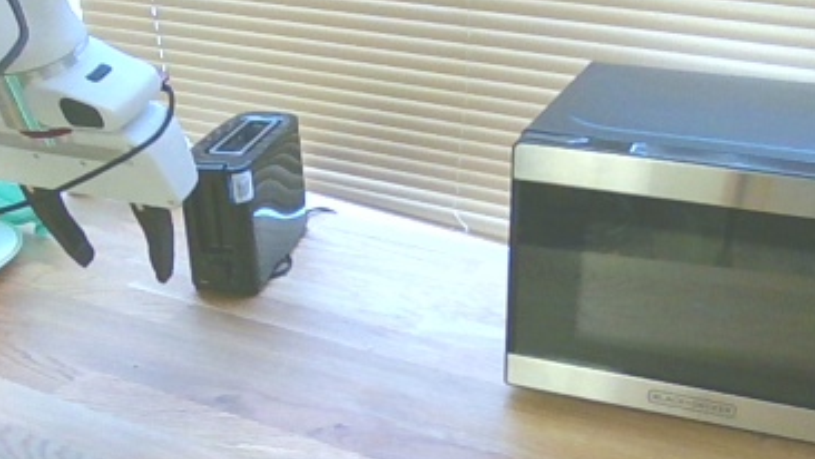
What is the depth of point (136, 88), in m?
0.639
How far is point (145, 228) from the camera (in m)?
0.729
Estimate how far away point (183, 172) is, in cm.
68.4
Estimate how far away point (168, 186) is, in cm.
67.2
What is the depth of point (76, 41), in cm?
63.1
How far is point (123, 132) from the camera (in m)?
0.639
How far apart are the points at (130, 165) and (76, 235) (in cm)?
14.9
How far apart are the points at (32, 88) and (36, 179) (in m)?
0.119
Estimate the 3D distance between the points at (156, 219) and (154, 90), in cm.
11.6
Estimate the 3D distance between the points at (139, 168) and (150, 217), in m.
0.057
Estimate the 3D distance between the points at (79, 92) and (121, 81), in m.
0.031
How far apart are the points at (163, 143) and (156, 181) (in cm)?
2.9
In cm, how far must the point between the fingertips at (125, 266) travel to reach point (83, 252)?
4.1
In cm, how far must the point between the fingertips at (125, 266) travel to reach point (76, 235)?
4.9
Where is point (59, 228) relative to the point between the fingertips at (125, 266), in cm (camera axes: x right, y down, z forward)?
-4.8, -3.1, -2.6
